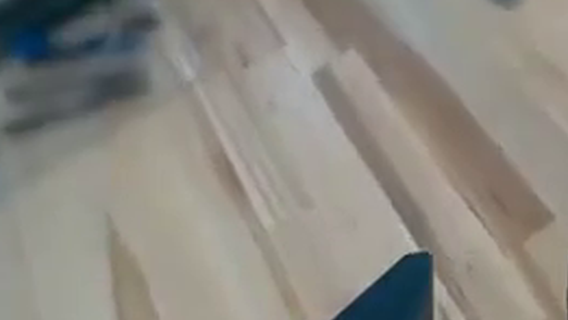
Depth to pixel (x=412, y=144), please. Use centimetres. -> 53.0
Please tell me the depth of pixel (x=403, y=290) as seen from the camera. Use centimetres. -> 8.8
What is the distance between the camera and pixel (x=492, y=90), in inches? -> 20.7
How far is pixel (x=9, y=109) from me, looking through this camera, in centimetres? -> 71.2
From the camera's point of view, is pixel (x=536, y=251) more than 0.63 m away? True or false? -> false
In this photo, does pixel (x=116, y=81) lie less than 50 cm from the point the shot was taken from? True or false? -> false
